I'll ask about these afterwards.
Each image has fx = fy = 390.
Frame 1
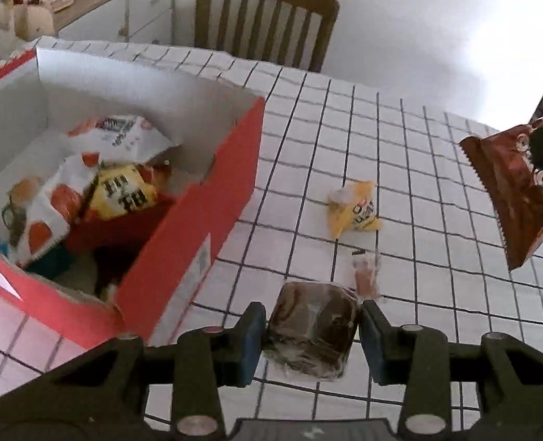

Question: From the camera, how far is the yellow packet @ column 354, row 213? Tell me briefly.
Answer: It's roughly 13.1 inches from the lens.

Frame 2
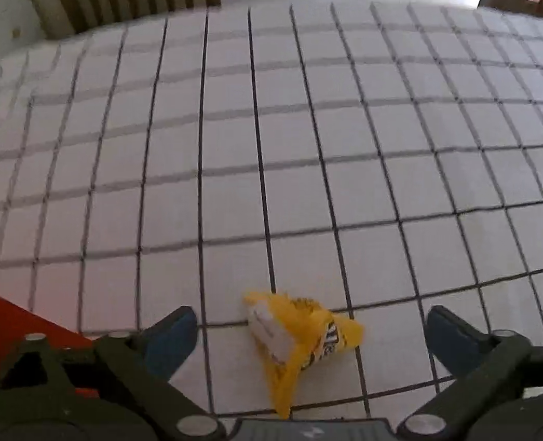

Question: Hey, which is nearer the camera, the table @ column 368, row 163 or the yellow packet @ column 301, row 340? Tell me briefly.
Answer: That would be the yellow packet.

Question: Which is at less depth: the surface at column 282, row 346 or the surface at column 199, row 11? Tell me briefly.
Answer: The surface at column 282, row 346.

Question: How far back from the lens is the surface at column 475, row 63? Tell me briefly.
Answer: Approximately 10.7 inches.

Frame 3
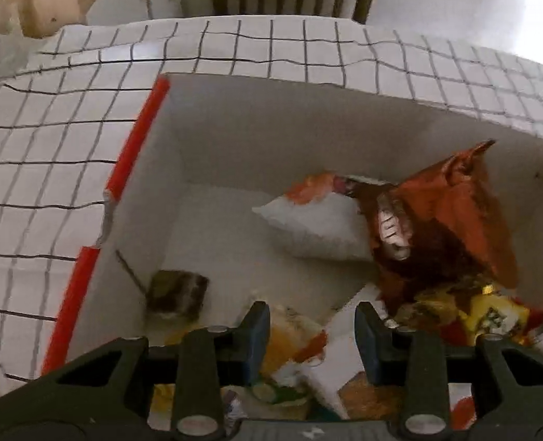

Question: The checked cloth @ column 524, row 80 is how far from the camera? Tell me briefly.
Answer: About 15.6 inches from the camera.

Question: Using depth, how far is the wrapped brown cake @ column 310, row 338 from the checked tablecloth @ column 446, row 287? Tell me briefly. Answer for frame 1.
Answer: Close to 9.8 inches.

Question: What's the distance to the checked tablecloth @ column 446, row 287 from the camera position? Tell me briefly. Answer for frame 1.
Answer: The camera is 12.6 inches from the checked tablecloth @ column 446, row 287.

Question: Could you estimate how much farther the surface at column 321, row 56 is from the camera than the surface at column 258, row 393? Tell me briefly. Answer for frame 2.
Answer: The gap is 4.1 inches.

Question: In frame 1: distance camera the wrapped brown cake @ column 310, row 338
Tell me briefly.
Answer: 4.7 inches, roughly.

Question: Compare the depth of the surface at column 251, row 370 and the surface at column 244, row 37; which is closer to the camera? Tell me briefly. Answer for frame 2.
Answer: I'd say the surface at column 251, row 370.

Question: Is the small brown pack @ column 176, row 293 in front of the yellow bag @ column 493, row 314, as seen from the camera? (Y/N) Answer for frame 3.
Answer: N

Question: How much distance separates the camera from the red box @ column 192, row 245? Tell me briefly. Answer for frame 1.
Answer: That's 9.7 inches.

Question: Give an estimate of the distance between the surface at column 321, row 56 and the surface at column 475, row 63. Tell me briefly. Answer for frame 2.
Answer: Around 5.2 inches, point to point.

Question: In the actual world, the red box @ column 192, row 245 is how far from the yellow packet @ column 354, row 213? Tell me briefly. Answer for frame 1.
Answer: They're about 6.0 inches apart.

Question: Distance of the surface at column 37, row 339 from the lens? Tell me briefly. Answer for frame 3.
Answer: That's 8.8 inches.

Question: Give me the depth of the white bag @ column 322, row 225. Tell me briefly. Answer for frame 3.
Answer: 9.1 inches, roughly.

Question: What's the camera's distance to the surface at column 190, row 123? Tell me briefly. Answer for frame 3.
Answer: That's 9.2 inches.

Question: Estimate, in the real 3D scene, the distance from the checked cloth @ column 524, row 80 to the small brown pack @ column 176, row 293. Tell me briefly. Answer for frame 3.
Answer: Best guess: 18.5 inches.

